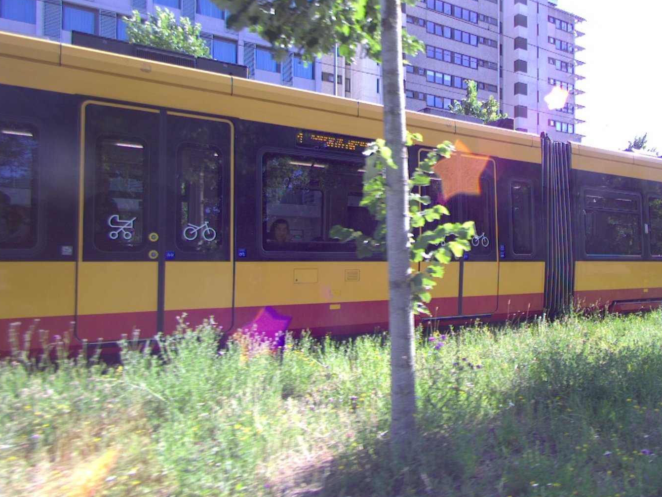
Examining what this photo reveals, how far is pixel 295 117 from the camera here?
613 centimetres

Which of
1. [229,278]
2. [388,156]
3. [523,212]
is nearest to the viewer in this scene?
[388,156]

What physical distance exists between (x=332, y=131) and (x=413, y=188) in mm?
3568

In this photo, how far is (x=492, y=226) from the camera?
7.59 meters

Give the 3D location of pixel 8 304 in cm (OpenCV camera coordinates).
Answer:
(-297, 50, 488)

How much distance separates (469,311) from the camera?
7234 millimetres

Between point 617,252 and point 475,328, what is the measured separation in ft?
12.7

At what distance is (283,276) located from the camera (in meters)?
5.98

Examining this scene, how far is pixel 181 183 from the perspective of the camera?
549 centimetres

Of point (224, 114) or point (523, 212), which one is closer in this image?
point (224, 114)

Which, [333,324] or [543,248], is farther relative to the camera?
[543,248]

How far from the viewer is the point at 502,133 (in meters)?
7.62

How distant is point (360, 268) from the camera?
6418 millimetres

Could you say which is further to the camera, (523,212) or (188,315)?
(523,212)

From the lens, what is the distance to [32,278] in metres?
4.94

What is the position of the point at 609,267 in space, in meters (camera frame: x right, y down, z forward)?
(5.24, 0.34, 8.64)

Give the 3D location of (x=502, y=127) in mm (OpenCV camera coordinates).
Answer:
(2814, -1912, 7686)

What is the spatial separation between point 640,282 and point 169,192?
28.9 feet

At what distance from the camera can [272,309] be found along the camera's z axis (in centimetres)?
598

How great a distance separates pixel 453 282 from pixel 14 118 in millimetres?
5529

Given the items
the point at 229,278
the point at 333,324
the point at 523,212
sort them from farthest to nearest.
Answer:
the point at 523,212, the point at 333,324, the point at 229,278

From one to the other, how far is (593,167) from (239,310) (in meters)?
6.93

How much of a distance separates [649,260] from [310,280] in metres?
7.42
